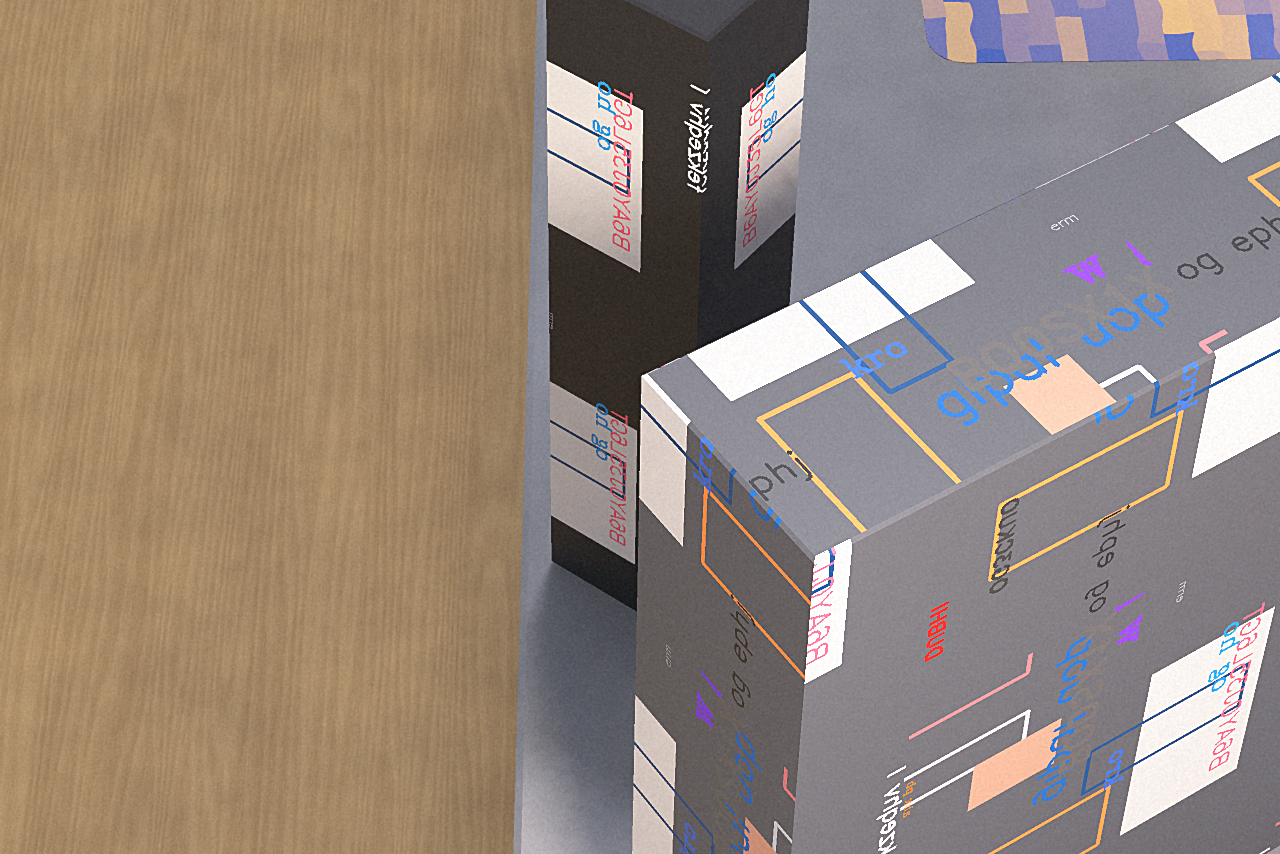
Q: How far are the spot at (337, 176) and the spot at (1276, 795) from each other?
a: 163 cm b: 80 cm
A: a
Q: How far off is the spot at (809, 92) from whoever took this picture?
a: 72 cm b: 51 cm c: 144 cm d: 102 cm
A: d
Q: I want to know how far the spot at (1192, 623) is from the camera.
a: 72 cm b: 17 cm c: 8 cm d: 35 cm
A: a
Q: Can you see whether the spot at (936, 61) or the spot at (1046, 558) is farther from the camera?
a: the spot at (936, 61) b: the spot at (1046, 558)
A: a
Q: So how far away from us is the spot at (881, 403) in this picture?
a: 40 cm b: 64 cm c: 25 cm
A: b
